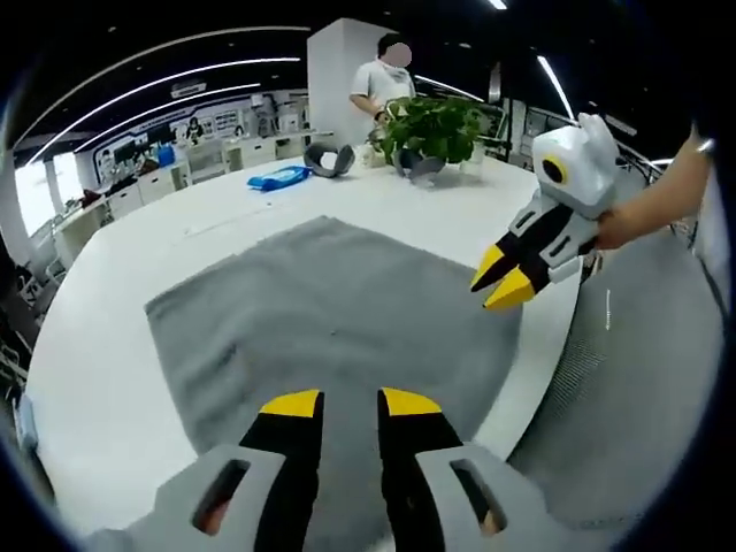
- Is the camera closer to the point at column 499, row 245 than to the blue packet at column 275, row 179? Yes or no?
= Yes.
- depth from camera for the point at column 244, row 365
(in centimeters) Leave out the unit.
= 18.7
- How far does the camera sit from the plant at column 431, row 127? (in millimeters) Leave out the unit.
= 600
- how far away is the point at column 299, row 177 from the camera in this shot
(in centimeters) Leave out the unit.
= 65.8
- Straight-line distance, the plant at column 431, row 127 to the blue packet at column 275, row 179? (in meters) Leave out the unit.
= 0.481
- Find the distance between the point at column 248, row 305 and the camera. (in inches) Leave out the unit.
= 9.8
